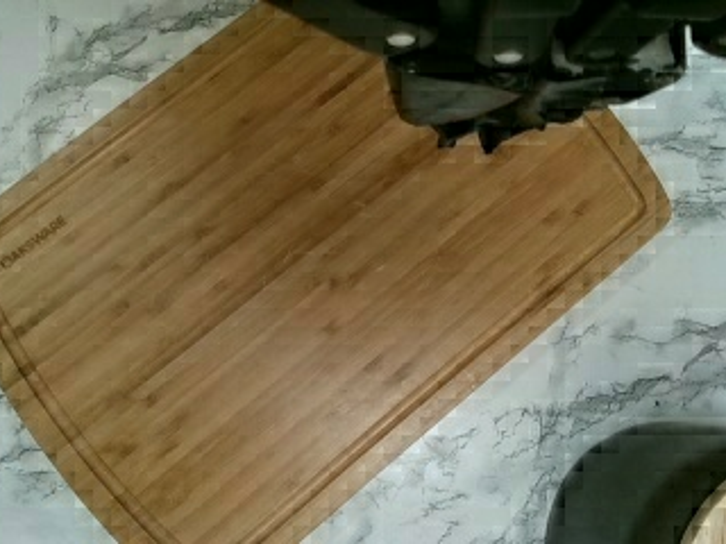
Give the depth of the wooden cutting board near column 289, row 307 relative to the camera. Measure in centimeters.
44.7
Find the depth of the spot at column 686, row 320. Measure in centimeters.
46.6
How far away does the spot at column 634, row 298 sit from the point where this was shot in centimeters?
46.7
What's the depth of the spot at column 51, row 311 in this frame in centimeters?
44.9
